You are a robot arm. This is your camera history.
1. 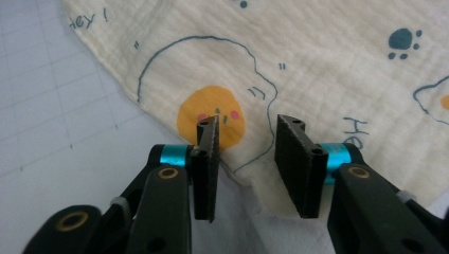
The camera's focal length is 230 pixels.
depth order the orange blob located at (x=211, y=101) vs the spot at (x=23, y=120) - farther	the spot at (x=23, y=120)
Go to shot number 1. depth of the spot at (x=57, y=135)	11.8 centimeters
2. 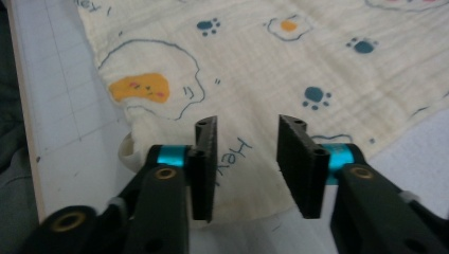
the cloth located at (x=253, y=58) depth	15.3 centimeters
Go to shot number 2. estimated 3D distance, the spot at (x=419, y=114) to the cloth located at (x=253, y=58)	10.1 centimeters
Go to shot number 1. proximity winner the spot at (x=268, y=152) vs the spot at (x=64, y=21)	the spot at (x=268, y=152)
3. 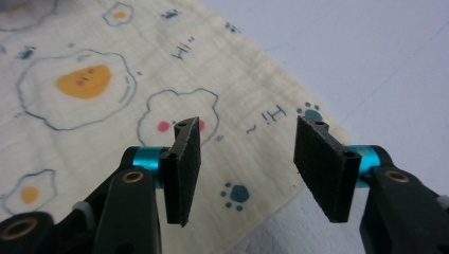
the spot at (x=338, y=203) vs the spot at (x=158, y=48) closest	the spot at (x=338, y=203)
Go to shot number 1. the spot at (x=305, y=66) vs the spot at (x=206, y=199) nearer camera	the spot at (x=206, y=199)
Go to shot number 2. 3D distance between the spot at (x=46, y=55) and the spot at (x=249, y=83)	15.2 centimeters
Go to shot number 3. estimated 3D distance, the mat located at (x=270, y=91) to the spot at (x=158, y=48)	9.7 centimeters
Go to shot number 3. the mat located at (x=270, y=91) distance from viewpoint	15.9 centimeters
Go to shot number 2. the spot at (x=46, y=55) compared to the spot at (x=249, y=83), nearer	the spot at (x=249, y=83)
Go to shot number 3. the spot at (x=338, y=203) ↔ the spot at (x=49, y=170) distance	16.0 centimeters
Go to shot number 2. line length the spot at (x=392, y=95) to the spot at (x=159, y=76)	14.3 centimeters
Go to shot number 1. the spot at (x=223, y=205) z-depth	10.2 centimeters
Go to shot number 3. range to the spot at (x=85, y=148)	14.7 centimeters
